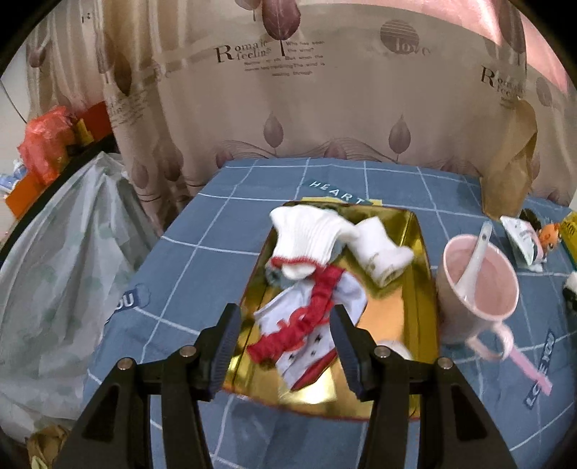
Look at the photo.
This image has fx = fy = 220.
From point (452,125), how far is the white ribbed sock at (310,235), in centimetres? 42.7 cm
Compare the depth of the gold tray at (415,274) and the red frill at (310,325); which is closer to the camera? The red frill
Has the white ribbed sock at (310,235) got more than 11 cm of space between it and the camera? Yes
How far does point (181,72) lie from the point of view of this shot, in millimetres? 329 mm
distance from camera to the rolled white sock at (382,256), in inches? 8.8 in
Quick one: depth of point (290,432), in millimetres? 143 mm
